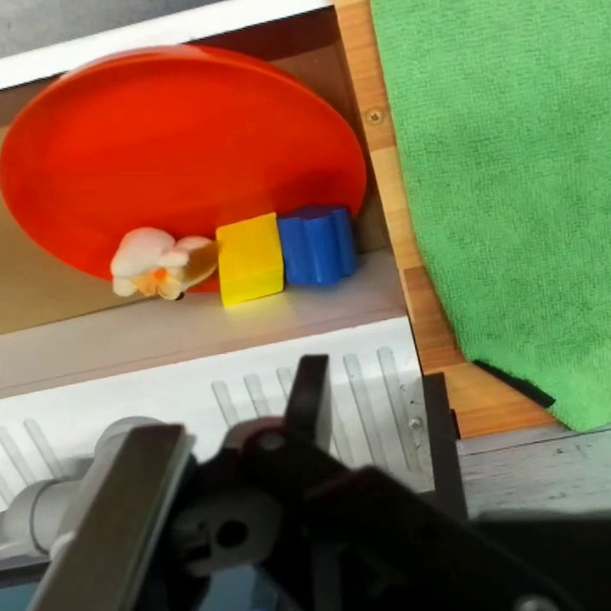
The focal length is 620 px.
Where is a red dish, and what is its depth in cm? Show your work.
Position in the image: (184, 143)
Edge pixels: (2, 195), (333, 109)
Apparent size = sqrt((333 - 2)^2 + (195 - 109)^2) = 342 px
Actual size: about 17.1 cm
Depth = focal length * actual size / apparent size = 620 * 17.1 / 342 = 31.0 cm
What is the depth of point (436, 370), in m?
0.35
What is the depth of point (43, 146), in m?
0.31
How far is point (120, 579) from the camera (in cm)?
7.8
